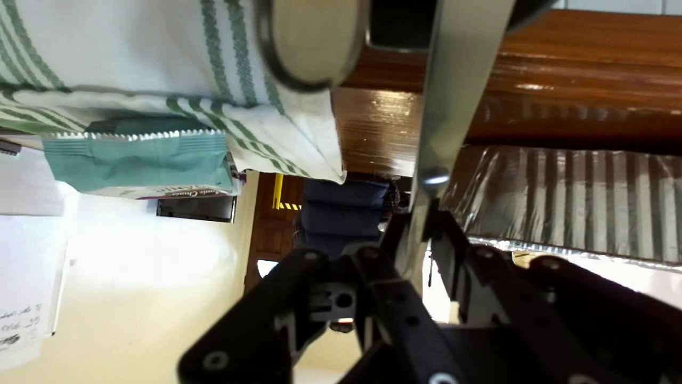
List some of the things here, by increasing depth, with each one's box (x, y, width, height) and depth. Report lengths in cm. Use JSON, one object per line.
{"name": "white green striped towel", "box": [0, 0, 345, 182], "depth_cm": 19.4}
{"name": "teal snack packet", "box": [43, 118, 195, 81], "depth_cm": 21.1}
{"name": "white paper", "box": [0, 147, 66, 69], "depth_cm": 228.4}
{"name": "white paper", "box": [0, 341, 42, 30], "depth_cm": 229.1}
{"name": "white paper", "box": [0, 216, 66, 150], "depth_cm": 230.5}

